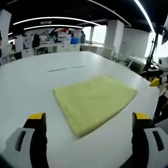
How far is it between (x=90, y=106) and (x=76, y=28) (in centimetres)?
701.2

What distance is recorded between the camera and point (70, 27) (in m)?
4.865

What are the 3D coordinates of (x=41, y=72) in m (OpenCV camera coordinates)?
(-0.278, -0.070, 0.425)

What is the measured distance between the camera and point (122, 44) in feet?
12.224

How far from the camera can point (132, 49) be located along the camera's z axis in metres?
3.324

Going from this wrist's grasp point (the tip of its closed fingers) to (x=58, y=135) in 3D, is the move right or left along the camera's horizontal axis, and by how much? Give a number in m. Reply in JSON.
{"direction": "left", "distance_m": 0.077}

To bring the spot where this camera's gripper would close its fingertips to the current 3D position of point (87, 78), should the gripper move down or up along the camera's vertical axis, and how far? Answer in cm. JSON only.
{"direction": "up", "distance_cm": 8.0}

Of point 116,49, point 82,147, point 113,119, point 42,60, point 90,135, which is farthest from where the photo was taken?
point 116,49

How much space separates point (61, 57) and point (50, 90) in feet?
1.855

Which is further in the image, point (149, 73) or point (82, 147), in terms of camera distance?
point (149, 73)

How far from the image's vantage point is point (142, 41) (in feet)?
8.610

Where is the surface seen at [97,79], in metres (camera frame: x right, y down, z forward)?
(0.077, -0.024, 0.410)

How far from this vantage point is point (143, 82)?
472 millimetres

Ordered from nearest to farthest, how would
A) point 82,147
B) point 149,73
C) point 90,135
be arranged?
point 82,147 < point 90,135 < point 149,73

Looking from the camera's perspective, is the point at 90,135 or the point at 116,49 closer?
the point at 90,135

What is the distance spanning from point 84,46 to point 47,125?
2.806 metres

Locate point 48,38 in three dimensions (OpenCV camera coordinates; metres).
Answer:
(-2.821, -3.518, 4.574)

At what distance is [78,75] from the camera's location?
0.435 metres

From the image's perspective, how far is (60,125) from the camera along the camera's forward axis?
0.184 metres

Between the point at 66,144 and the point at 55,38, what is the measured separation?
5860mm

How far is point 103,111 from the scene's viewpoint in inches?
9.35

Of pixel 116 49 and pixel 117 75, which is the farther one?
pixel 116 49

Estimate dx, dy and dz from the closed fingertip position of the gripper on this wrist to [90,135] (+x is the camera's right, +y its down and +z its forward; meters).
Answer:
(0.012, 0.091, 0.043)

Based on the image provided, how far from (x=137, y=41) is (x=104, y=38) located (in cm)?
222.4

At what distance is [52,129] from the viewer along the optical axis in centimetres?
17.0

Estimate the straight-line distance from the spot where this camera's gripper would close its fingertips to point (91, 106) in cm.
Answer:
13.0

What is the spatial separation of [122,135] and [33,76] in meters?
0.519
